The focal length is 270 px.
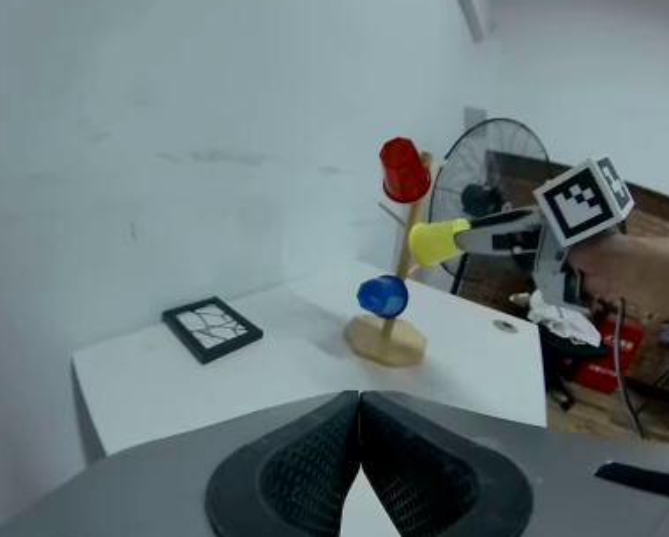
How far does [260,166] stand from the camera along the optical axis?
0.508m

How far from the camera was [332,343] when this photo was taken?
0.463 m

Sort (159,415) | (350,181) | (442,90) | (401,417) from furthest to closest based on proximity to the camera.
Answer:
(442,90)
(350,181)
(159,415)
(401,417)

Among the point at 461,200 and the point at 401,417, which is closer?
the point at 401,417

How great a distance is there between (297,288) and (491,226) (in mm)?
471

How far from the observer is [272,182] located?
546 millimetres

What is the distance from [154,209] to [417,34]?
1.067 m

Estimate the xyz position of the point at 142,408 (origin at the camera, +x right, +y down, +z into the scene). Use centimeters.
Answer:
(-23.4, 16.9, 26.6)

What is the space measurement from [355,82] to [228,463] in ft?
2.637

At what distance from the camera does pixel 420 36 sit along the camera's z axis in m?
0.805

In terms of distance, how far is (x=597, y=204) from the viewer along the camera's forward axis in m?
0.177

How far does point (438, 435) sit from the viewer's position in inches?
2.62

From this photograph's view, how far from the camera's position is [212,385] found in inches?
12.92

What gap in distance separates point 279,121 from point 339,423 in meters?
0.561

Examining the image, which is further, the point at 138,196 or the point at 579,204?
the point at 138,196

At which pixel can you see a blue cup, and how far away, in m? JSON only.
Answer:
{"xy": [382, 294], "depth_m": 0.376}

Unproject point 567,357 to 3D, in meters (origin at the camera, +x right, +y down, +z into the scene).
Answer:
(1.321, 0.520, 1.172)

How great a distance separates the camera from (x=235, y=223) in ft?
1.663
